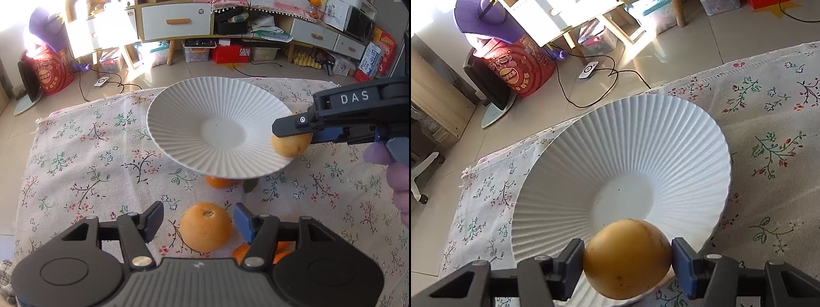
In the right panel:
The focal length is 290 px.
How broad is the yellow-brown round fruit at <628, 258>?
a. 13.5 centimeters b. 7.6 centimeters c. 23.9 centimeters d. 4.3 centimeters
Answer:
d
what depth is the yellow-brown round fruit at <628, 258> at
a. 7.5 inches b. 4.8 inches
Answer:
b
